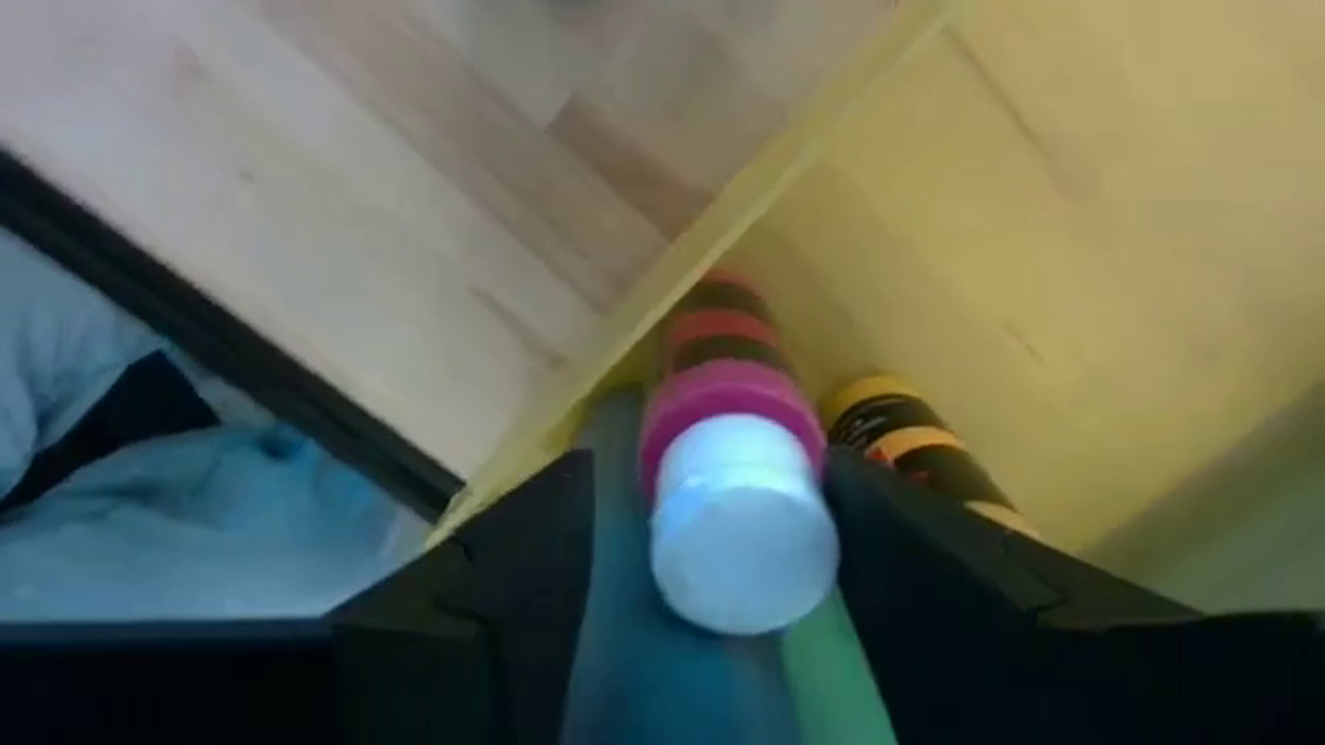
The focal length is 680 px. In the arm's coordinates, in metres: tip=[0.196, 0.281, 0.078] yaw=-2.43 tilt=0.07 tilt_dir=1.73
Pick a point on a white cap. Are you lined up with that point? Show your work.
White cap: at (729, 487)
Spot straight below the gripper: (724, 482)
Offset right in the image ~ 0.000 m
Offset up in the image ~ 0.008 m
Image right, in the arm's axes = (cos(yaw), sin(yaw)) = (cos(-2.43), sin(-2.43)) = (-0.757, -0.653)
Image up, in the arm's axes = (-sin(yaw), cos(yaw)) = (0.653, -0.757)
Move = offset right * image right + offset up * image up = 0.000 * (-0.757, -0.653) + 0.008 * (0.653, -0.757) = (0.005, -0.006) m
New position = tip + move = (0.196, 0.281) + (0.005, -0.006) = (0.201, 0.275) m
Length of the move = sqrt(0.005**2 + (-0.006)**2) = 0.008 m
Lined up (within 0.02 m)? 0.008 < 0.02, so yes
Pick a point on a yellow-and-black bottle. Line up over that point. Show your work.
Yellow-and-black bottle: at (911, 443)
Spot straight below the gripper: (724, 482)
Offset right in the image ~ 0.047 m
Offset up in the image ~ -0.019 m (measured in the arm's xy plane; from this camera angle, the point appears above the landing spot)
Image right, in the arm's axes = (cos(yaw), sin(yaw)) = (cos(-2.43), sin(-2.43)) = (-0.757, -0.653)
Image up, in the arm's axes = (-sin(yaw), cos(yaw)) = (0.653, -0.757)
Move = offset right * image right + offset up * image up = 0.047 * (-0.757, -0.653) + (-0.019) * (0.653, -0.757) = (-0.048, -0.016) m
New position = tip + move = (0.196, 0.281) + (-0.048, -0.016) = (0.148, 0.265) m
Length of the move = sqrt((-0.048)**2 + (-0.016)**2) = 0.051 m
Already lined up (within 0.02 m)? 0.051 >= 0.02, so no
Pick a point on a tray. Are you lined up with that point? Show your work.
Tray: at (1077, 249)
Spot straight below the gripper: (724, 482)
Offset right in the image ~ 0.099 m
Offset up in the image ~ 0.017 m
Image right, in the arm's axes = (cos(yaw), sin(yaw)) = (cos(-2.43), sin(-2.43)) = (-0.757, -0.653)
Image up, in the arm's axes = (-sin(yaw), cos(yaw)) = (0.653, -0.757)
Move = offset right * image right + offset up * image up = 0.099 * (-0.757, -0.653) + 0.017 * (0.653, -0.757) = (-0.064, -0.078) m
New position = tip + move = (0.196, 0.281) + (-0.064, -0.078) = (0.132, 0.203) m
Length of the move = sqrt((-0.064)**2 + (-0.078)**2) = 0.101 m
Lined up (within 0.02 m)? 0.101 >= 0.02, so no
